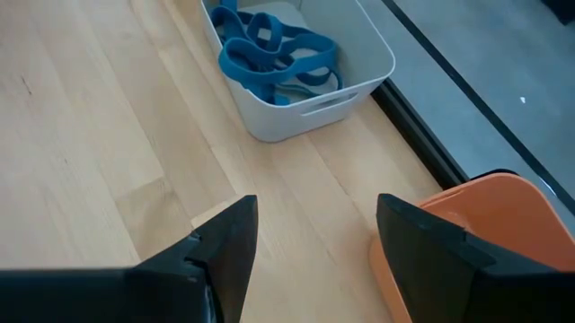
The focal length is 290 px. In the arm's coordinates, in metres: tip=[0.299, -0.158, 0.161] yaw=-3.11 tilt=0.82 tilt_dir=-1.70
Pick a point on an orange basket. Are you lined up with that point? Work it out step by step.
Orange basket: at (475, 223)
Spot straight below the gripper: (267, 261)
Error right in the image ≈ 0.206 m
Error up in the image ≈ 0.039 m
Image right, in the arm's axes = (cos(yaw), sin(yaw)) = (cos(-3.11), sin(-3.11)) = (-1.000, -0.032)
Image up, in the arm's axes = (-sin(yaw), cos(yaw)) = (0.032, -1.000)
Move = error right × image right + error up × image up = 0.206 × (-1.000, -0.032) + 0.039 × (0.032, -1.000) = (-0.205, -0.046) m
Target = tip + move = (0.299, -0.158) + (-0.205, -0.046) = (0.094, -0.204) m
Length of the move = √((-0.205)² + (-0.046)²) = 0.210 m
Lined up (within 0.02 m)? 0.210 ≥ 0.02, so no
